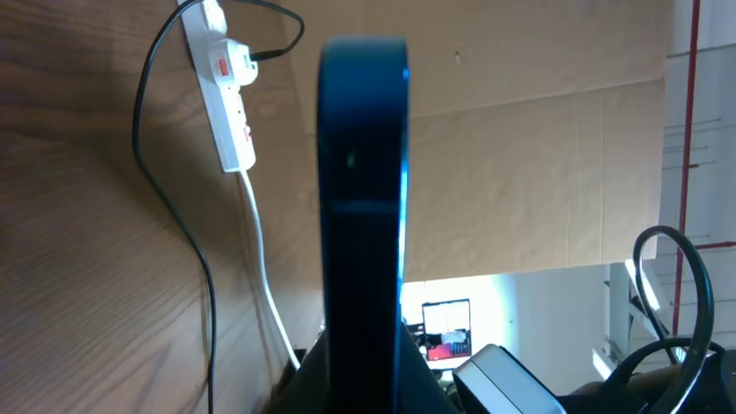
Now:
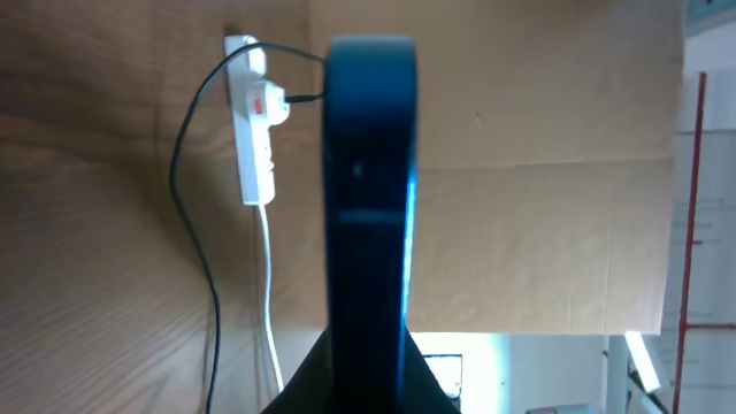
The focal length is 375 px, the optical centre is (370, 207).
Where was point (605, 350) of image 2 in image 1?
[607, 279]
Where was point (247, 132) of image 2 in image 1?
[217, 96]
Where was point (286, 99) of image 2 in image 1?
[252, 57]
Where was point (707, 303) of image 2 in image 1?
[705, 224]
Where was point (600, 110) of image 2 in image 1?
[587, 36]
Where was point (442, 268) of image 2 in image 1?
[437, 216]
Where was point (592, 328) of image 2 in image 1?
[590, 259]
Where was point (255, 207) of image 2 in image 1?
[237, 174]
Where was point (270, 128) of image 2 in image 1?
[242, 90]
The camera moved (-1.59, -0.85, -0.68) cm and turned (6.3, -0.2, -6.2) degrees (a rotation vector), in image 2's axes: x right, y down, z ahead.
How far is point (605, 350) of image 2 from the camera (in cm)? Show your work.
In image 1: (607, 279)
Lens distortion: small
Without the rotation = (607, 279) rotated by (-6.3, 0.2, 6.2) degrees = (605, 349)
Parallax in y = 349 - 350 = -1 px, too small to triangulate
Depth by eye ≈ 324.9 cm
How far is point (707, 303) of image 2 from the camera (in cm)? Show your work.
In image 1: (705, 224)
Lens distortion: small
Without the rotation = (705, 224) rotated by (-6.3, 0.2, 6.2) degrees = (707, 303)
Parallax in x = 707 - 707 = 0 px, too small to triangulate
Depth by eye ≈ 292.1 cm
